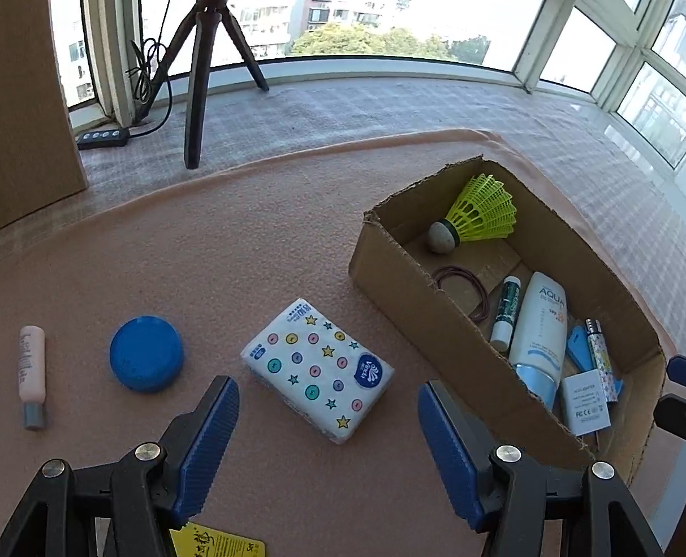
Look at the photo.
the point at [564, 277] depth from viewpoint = 284 mm
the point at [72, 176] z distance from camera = 251 mm
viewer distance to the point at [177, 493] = 60 mm
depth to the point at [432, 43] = 561 mm
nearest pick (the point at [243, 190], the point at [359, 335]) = the point at [359, 335]
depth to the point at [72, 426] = 157 mm
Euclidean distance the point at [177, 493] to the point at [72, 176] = 331 mm
